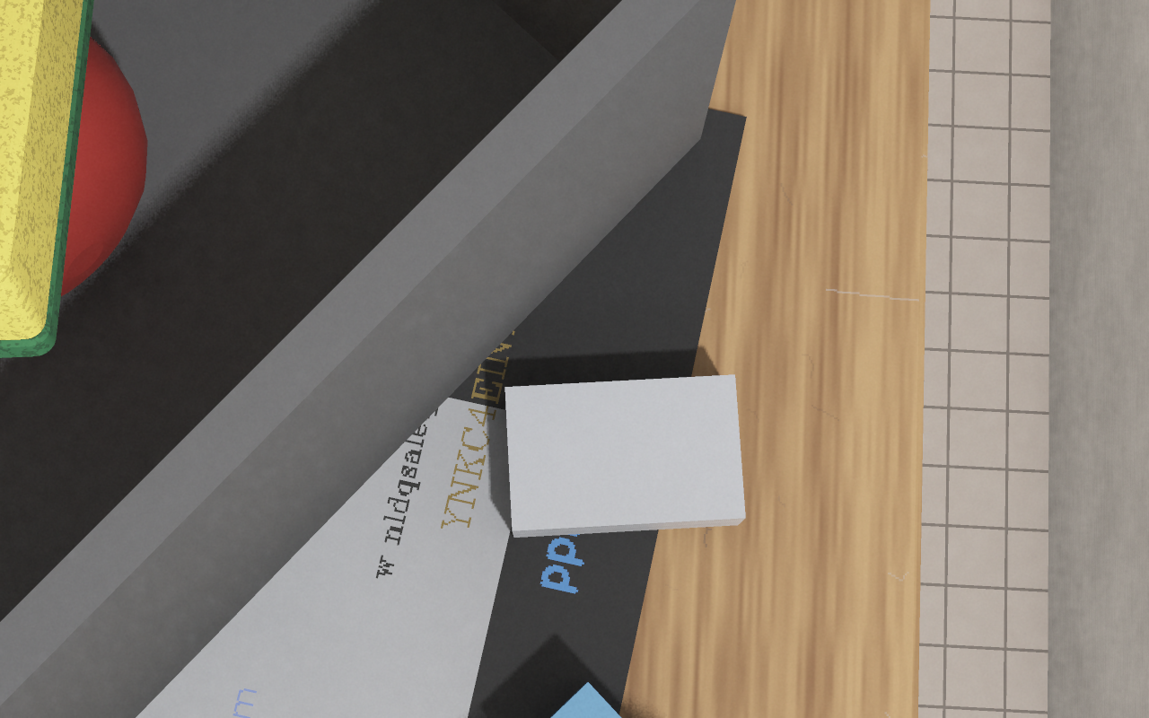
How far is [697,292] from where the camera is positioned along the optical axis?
0.46 m

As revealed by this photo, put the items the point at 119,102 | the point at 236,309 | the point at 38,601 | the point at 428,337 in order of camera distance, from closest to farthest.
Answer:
1. the point at 38,601
2. the point at 428,337
3. the point at 119,102
4. the point at 236,309

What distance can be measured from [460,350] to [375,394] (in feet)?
0.14

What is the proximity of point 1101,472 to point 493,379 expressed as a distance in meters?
0.75

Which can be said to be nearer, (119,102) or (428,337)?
(428,337)

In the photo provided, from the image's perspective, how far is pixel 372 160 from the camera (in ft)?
1.50

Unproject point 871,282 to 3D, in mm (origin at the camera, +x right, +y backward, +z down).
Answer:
(76, -459, -20)

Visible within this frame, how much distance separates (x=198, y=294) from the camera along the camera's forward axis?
1.482ft

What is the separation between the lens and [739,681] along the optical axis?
0.44 meters

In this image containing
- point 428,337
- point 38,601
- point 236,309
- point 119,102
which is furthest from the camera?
point 236,309

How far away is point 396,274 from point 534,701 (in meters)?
0.14

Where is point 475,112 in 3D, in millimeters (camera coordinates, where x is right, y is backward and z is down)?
(-25, -461, -63)

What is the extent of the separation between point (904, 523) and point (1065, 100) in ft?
2.85

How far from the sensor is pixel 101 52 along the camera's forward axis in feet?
1.35

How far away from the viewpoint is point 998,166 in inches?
50.30

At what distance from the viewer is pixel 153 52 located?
1.520 ft

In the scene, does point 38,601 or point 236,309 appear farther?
point 236,309

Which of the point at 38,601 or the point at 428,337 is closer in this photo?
the point at 38,601

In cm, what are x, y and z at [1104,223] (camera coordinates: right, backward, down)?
(33.4, -113.7, -8.6)

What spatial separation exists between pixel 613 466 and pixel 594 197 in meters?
0.07

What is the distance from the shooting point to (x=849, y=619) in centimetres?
44.4

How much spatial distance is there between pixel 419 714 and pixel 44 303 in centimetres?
14.8

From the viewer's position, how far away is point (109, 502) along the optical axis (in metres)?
0.44
